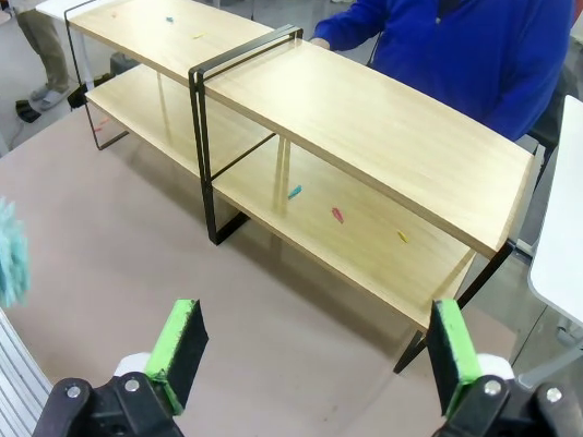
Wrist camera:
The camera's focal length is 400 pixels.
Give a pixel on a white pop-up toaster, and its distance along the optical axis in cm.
I can't spot any white pop-up toaster.
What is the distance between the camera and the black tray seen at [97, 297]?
No black tray in view, so I can't say.
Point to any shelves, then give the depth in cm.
[369, 126], 44.2 cm
